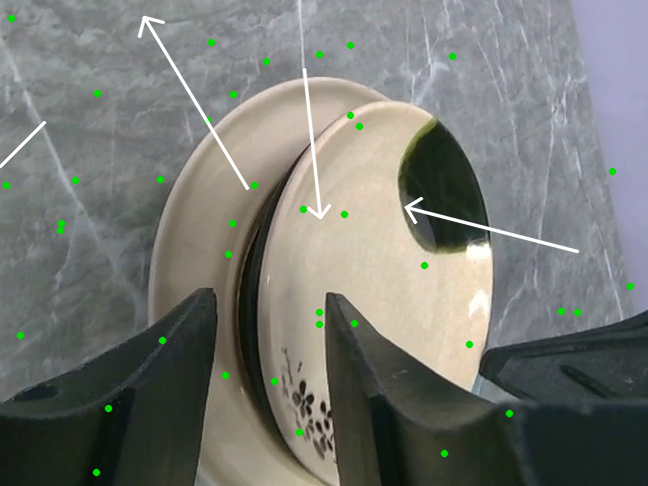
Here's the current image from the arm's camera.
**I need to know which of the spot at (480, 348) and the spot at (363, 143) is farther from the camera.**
The spot at (480, 348)

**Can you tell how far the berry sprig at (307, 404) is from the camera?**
Approximately 181 mm

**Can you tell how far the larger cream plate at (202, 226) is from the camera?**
Approximately 194 mm

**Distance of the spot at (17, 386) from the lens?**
Approximately 191 mm

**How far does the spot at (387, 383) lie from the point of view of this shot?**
Approximately 82 mm

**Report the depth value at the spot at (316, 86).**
Approximately 232 mm

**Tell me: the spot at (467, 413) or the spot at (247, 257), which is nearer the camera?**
The spot at (467, 413)

